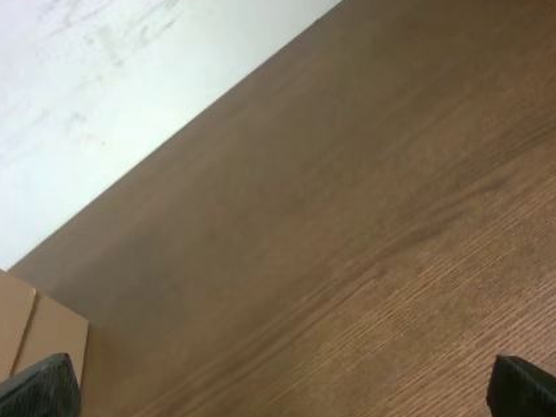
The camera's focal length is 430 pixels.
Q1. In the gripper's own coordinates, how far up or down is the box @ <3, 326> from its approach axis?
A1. Go 14.2 centimetres down.

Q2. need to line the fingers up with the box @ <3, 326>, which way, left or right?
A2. Easy: left.

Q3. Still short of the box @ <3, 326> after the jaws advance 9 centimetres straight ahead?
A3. Yes.

